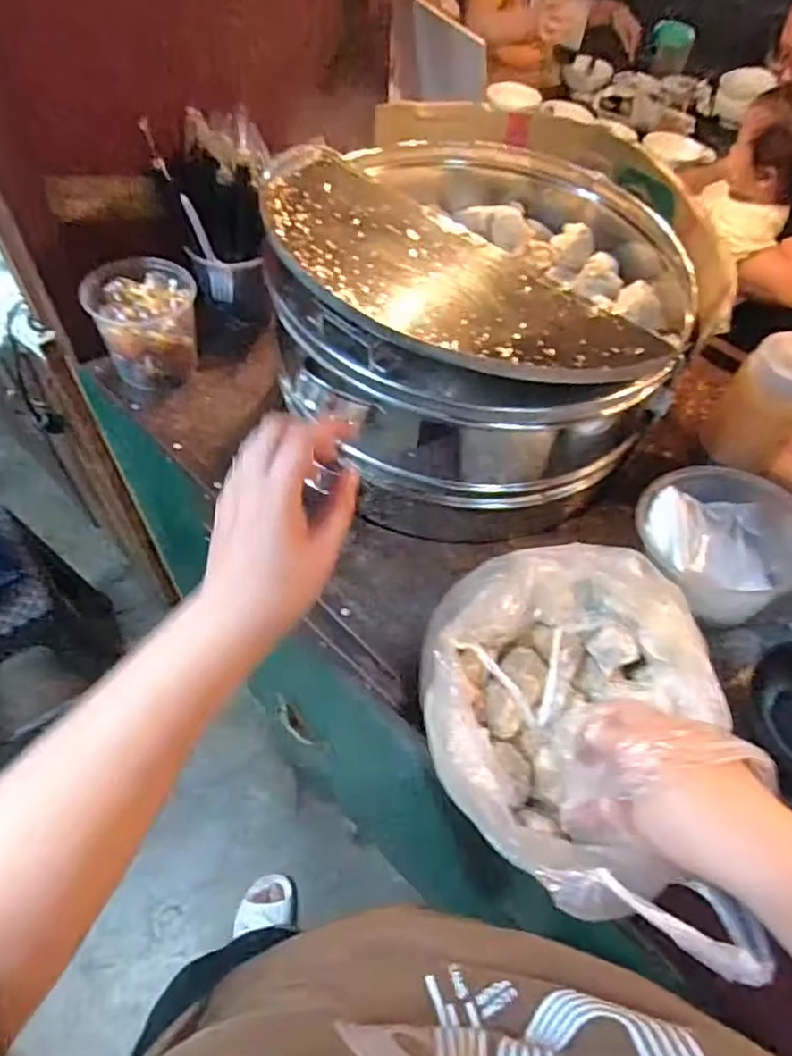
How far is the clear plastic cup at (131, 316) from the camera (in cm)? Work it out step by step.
Edge pixels: (145, 256), (145, 391)
Real span ≈ 15.3 cm
Apparent span = 391 - 256 = 135 px
Focal length ≈ 650 px
Depth = focal length × real span / apparent span = 650 × 15.3 / 135 = 73.7 cm
